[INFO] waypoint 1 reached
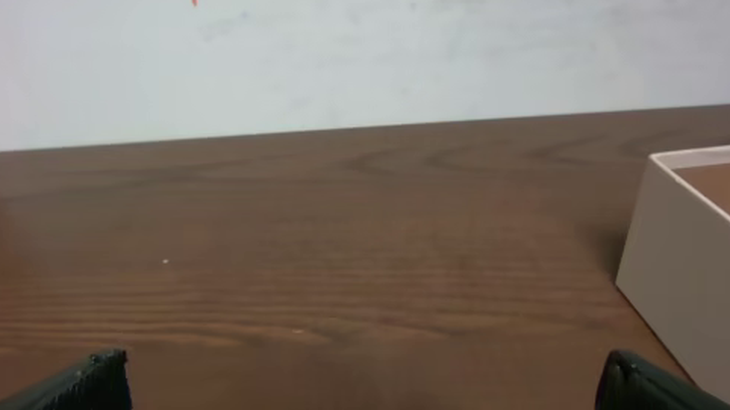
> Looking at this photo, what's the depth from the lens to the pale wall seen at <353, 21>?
Its depth is about 0.536 m.
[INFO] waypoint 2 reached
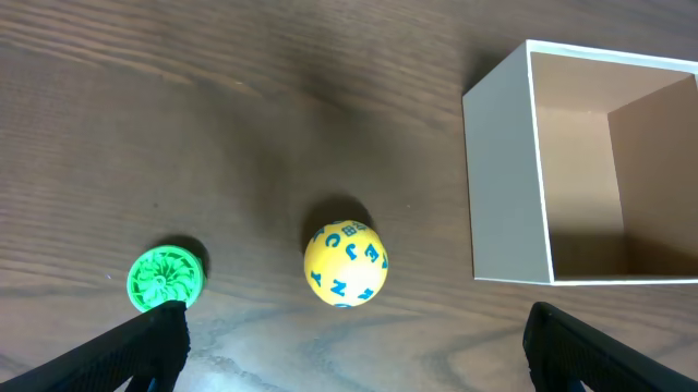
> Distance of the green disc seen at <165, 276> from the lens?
That's 0.258 m.
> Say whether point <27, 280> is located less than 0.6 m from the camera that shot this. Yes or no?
Yes.
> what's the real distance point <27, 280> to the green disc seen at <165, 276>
Close to 0.108 m.
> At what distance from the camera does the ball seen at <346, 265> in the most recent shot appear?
Approximately 0.251 m.
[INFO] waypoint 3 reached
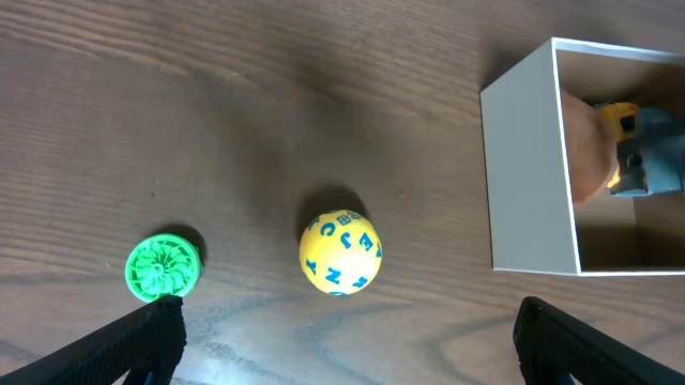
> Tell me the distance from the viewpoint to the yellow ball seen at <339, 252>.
Estimated at 0.250 m.
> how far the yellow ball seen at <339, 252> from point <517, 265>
Around 0.166 m.
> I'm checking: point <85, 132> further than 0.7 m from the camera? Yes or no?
No.
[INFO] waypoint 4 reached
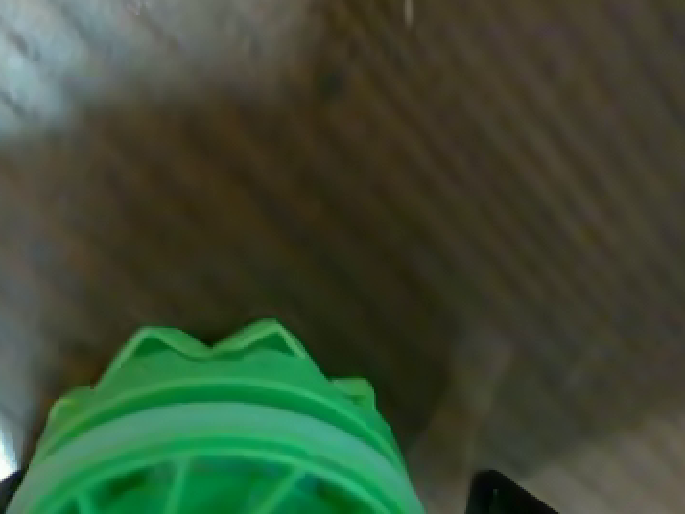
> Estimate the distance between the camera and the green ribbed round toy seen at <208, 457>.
I'd estimate 0.063 m.
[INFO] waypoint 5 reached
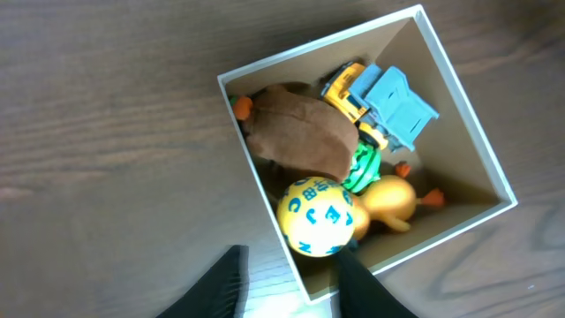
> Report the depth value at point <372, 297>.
0.062 m or so.
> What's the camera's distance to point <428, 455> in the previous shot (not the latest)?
0.097 m or so.
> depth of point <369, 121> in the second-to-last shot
Maybe 0.075 m.
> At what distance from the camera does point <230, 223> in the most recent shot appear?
It's about 0.308 m away.
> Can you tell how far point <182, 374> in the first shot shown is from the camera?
I'd estimate 0.307 m.
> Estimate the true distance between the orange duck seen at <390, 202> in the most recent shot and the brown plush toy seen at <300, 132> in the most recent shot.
About 0.116 m, straight-line.
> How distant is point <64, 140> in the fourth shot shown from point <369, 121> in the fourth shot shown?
It comes to 0.035 m.
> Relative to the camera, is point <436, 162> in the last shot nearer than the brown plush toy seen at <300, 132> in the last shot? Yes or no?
No.
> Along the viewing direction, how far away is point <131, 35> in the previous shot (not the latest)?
About 0.066 m from the camera.
